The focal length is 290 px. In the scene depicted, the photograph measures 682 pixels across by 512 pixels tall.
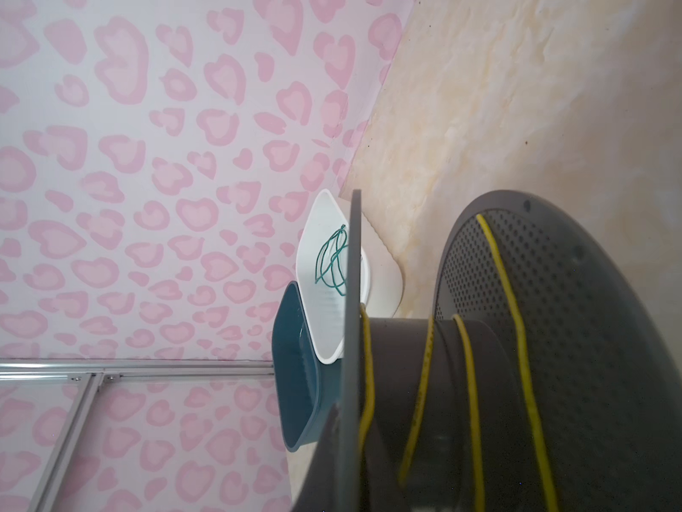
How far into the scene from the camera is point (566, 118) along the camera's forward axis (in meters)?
0.216

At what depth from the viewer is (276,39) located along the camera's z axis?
0.445 metres

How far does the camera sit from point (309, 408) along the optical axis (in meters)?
0.505

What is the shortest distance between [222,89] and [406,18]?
0.321 m

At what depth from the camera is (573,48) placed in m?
0.220

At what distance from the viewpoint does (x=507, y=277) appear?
117mm

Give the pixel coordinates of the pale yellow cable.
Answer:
(468, 354)

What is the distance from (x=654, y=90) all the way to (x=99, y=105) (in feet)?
2.050

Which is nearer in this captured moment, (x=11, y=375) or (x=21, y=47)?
(x=21, y=47)

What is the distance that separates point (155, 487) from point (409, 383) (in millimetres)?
700

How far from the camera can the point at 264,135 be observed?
1.686 feet

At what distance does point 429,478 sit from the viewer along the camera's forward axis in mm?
101

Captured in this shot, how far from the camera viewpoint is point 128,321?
2.098 feet

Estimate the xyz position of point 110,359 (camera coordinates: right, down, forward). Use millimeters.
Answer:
(-532, 223, 677)

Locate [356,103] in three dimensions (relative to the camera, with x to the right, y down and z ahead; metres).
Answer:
(0.030, -0.261, 0.523)

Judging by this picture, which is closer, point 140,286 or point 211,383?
point 140,286

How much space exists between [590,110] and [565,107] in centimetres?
1.9
